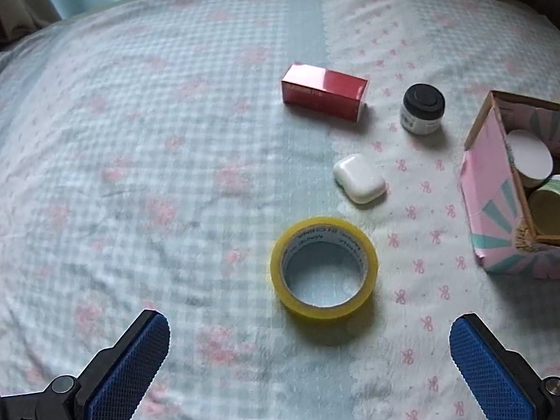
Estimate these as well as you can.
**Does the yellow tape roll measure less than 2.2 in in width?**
no

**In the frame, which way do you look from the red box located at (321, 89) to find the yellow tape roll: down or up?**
down

